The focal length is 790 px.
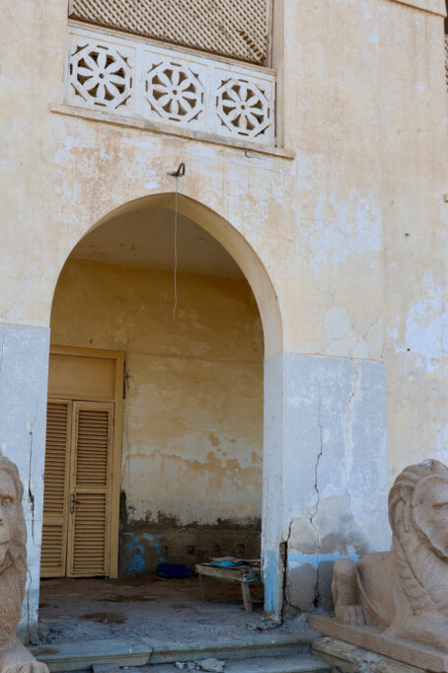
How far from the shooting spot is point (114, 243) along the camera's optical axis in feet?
30.0

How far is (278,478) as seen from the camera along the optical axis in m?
6.67

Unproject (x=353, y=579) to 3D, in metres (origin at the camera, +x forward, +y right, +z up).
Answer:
(6.09, 0.99, -1.86)

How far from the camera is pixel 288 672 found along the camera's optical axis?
5.65 m

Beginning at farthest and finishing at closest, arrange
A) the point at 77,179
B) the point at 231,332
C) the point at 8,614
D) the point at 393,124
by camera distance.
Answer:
the point at 231,332 → the point at 393,124 → the point at 77,179 → the point at 8,614

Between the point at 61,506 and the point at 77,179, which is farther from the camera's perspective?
the point at 61,506

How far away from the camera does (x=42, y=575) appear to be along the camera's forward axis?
353 inches

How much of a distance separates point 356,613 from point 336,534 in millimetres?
872

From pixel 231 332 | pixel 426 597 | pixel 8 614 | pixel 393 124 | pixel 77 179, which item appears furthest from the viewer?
pixel 231 332

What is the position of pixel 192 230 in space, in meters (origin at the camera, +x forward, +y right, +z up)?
(8.68, -0.34, 1.17)

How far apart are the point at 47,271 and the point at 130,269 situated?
4001 mm

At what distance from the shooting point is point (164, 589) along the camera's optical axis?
8260mm

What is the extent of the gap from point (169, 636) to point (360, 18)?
5920 millimetres

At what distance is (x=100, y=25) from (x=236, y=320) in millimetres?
4719

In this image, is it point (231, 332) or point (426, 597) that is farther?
point (231, 332)

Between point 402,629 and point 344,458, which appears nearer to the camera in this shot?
point 402,629

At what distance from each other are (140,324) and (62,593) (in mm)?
3437

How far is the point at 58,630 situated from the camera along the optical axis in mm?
5917

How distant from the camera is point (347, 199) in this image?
24.0 ft

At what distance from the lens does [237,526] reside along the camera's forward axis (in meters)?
9.97

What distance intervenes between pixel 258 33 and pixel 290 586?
5015 millimetres

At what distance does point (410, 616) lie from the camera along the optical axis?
5.29 m

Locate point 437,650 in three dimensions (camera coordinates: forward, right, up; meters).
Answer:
(5.00, 1.33, -1.96)
